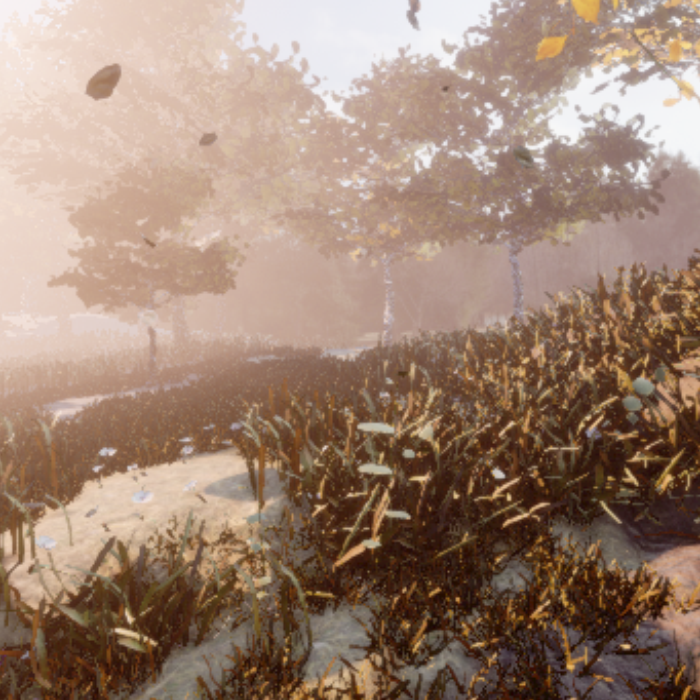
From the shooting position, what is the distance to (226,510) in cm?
942

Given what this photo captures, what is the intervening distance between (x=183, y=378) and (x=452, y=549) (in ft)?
71.9

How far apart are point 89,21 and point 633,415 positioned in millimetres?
41148

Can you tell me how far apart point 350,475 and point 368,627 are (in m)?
2.35

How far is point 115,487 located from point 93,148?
114 ft

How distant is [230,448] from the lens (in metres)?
13.2

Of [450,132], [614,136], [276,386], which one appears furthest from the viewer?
[450,132]

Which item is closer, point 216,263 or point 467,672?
point 467,672

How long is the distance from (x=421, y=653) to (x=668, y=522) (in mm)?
4829

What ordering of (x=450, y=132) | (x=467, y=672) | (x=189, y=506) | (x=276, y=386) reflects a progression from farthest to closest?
(x=450, y=132) > (x=276, y=386) > (x=189, y=506) > (x=467, y=672)

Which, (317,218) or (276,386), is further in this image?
(317,218)

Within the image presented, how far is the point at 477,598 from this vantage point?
720 centimetres

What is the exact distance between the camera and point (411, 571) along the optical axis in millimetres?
8286

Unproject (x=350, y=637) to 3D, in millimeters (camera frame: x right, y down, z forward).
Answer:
(26, 2811, 6953)

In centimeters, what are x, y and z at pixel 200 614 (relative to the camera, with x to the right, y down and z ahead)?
(-155, 273, 741)

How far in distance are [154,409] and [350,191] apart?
3009cm

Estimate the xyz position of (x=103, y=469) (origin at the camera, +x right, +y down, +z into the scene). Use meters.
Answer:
(-4.25, 1.98, 12.03)

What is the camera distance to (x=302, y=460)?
9167 mm

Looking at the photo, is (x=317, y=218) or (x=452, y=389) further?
(x=317, y=218)

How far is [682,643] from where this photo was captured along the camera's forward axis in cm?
609

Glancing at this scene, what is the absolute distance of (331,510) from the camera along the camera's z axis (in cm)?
873

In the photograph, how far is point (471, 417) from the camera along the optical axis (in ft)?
34.8

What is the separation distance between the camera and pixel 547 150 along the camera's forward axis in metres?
30.5
